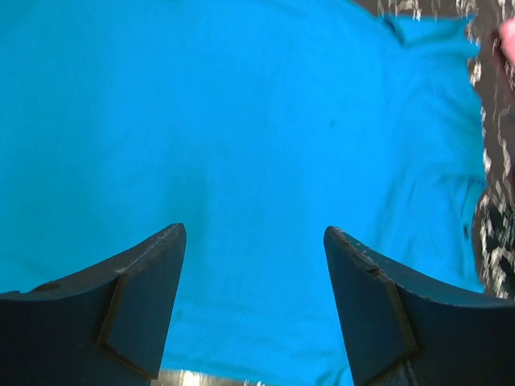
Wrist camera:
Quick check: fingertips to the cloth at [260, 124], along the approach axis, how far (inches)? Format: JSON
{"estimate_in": 7.6}
